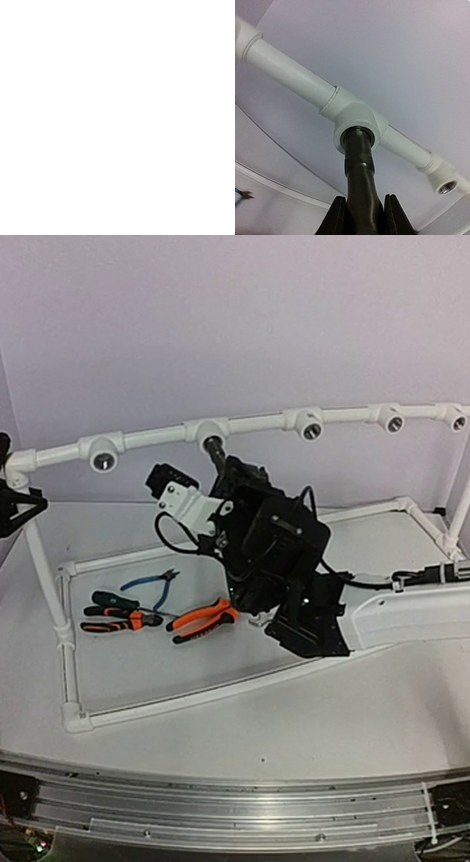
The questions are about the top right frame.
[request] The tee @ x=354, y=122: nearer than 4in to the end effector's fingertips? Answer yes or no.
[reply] yes
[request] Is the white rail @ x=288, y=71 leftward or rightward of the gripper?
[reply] left
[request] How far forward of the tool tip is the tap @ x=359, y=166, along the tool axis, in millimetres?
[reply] about 11mm
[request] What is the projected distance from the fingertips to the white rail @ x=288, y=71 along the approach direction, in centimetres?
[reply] about 7.9cm
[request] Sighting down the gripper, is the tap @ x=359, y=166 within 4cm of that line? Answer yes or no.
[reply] yes
